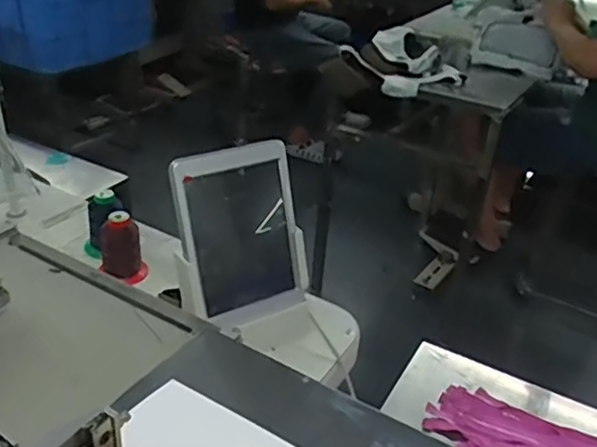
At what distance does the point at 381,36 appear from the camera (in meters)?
2.234

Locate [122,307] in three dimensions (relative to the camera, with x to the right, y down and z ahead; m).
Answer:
(-0.187, 0.089, 0.678)

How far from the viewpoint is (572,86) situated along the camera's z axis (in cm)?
245.5

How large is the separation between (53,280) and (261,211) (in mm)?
251

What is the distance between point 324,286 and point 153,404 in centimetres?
174.8

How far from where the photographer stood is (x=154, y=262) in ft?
3.244

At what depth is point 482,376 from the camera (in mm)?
999

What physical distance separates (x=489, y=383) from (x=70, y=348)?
2.107 feet

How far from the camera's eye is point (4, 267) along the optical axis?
2.375ft

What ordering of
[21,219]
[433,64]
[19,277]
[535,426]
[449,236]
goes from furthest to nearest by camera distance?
[449,236], [433,64], [21,219], [535,426], [19,277]

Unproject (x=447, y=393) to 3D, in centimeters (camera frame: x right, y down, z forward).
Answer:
(22.3, 25.4, 95.1)

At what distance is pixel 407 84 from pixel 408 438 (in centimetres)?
148.0

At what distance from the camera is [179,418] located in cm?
53.6

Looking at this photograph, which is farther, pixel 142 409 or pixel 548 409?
pixel 548 409

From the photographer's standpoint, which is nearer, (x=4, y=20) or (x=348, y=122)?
(x=348, y=122)

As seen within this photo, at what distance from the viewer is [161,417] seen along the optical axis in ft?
1.759

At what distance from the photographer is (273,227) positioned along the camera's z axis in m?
0.792

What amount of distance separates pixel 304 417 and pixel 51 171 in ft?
4.935

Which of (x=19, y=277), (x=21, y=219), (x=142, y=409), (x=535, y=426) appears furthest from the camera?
(x=21, y=219)

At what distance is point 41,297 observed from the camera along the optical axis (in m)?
0.680

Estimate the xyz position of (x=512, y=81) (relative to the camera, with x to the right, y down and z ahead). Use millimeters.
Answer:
(692, -461, 2072)

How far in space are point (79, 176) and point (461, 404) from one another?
129.2 centimetres

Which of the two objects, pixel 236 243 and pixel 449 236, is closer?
pixel 236 243
